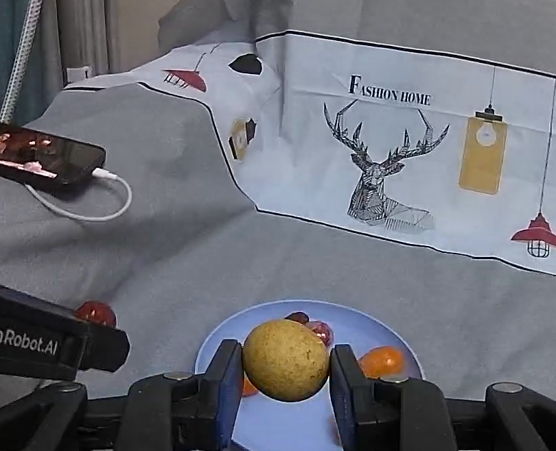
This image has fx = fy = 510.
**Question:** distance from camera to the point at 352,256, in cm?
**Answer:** 64.5cm

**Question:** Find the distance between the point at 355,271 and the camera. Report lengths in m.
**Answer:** 0.617m

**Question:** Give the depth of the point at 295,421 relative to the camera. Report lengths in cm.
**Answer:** 41.2cm

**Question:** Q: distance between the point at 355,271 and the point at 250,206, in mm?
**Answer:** 185mm

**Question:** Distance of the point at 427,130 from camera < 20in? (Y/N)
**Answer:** N

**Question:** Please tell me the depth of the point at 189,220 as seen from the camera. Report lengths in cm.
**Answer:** 58.7cm

